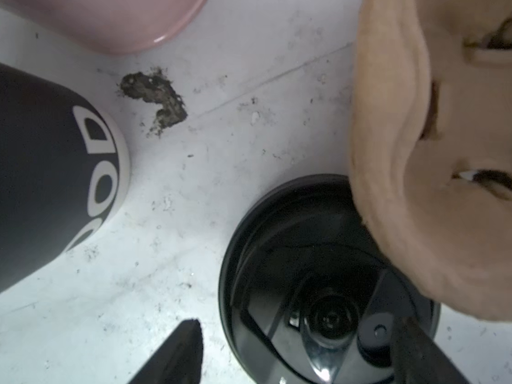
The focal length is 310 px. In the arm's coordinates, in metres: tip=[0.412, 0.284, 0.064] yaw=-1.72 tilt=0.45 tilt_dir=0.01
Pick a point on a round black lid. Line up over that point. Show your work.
Round black lid: pixel (313, 297)
Spot straight below the gripper: (294, 304)
Offset right in the picture ≈ 0.007 m
Offset up in the picture ≈ 0.003 m
Picture right, in the arm's axes = (cos(yaw), sin(yaw)) = (cos(-1.72), sin(-1.72)) = (-0.149, -0.989)
Picture up, in the arm's axes = (-sin(yaw), cos(yaw)) = (0.989, -0.149)
Move = offset right × picture right + offset up × picture up = 0.007 × (-0.149, -0.989) + 0.003 × (0.989, -0.149) = (0.002, -0.007) m
Target = tip + move = (0.412, 0.284) + (0.002, -0.007) = (0.414, 0.277) m
Length of the move = √(0.002² + (-0.007)²) = 0.007 m
Lined up already (within 0.02 m)? 0.007 < 0.02, so yes
